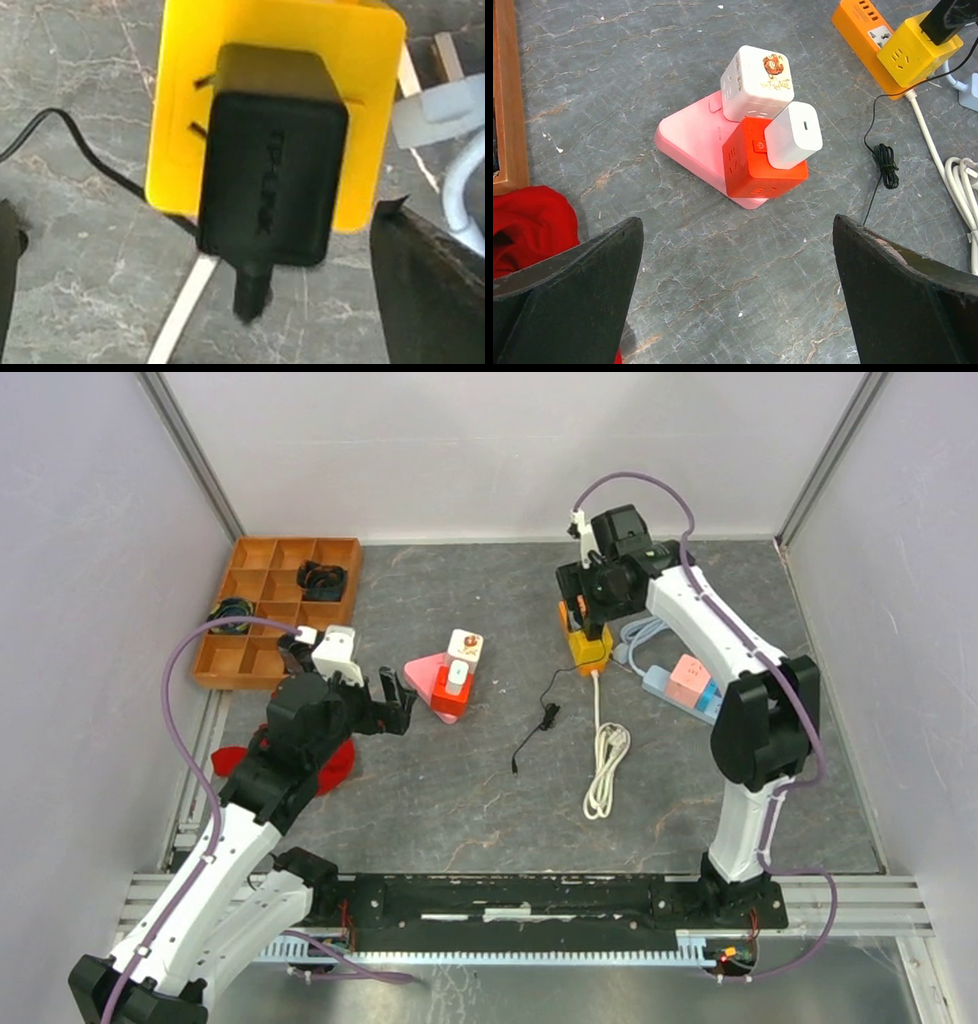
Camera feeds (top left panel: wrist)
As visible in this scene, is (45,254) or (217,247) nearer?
(217,247)

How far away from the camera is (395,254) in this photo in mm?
135

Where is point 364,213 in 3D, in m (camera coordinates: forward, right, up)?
(0.202, 0.031, -0.008)

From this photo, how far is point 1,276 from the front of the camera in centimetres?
13.6

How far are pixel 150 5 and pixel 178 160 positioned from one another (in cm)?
9.7

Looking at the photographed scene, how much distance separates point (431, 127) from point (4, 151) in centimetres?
15.7

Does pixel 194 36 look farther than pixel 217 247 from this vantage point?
Yes

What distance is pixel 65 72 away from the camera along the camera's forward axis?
11.01 inches

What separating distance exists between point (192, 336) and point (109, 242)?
0.174 ft

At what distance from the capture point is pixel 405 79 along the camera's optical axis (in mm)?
267

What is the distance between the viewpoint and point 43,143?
290mm

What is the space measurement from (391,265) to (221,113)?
41 mm

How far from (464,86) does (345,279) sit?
9.7 centimetres

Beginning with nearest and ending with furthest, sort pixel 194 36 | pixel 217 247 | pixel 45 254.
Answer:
pixel 217 247, pixel 194 36, pixel 45 254

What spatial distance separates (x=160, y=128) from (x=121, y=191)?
10.9cm

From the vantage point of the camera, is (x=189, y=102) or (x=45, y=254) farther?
(x=45, y=254)

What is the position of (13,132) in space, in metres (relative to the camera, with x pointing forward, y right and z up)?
(0.288, -0.088, 0.019)

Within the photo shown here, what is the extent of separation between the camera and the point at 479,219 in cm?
30.0

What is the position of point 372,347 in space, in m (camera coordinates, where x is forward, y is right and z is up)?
(0.321, 0.052, -0.067)

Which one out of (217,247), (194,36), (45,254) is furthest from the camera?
(45,254)

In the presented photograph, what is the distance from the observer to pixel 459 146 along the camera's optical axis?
0.288 meters

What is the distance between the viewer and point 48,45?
0.276 metres

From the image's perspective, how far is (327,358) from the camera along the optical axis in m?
0.323
